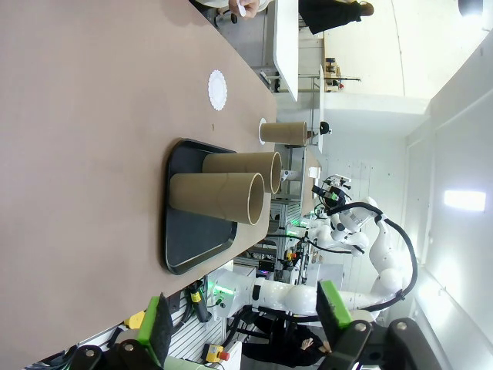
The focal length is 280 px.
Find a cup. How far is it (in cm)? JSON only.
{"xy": [232, 196], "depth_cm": 42.7}
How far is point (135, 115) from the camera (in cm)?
39.1
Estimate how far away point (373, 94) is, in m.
3.538
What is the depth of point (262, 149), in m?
1.009
